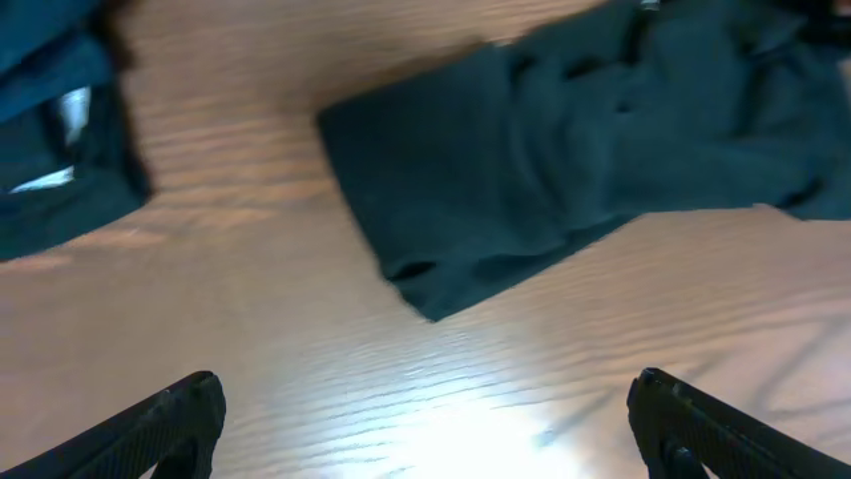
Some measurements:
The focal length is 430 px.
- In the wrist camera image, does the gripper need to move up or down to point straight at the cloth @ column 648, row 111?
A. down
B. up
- B
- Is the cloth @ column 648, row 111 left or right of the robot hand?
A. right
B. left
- A
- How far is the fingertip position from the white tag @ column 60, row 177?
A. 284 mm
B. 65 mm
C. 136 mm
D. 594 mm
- A
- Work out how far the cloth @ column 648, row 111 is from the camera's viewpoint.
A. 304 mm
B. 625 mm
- A
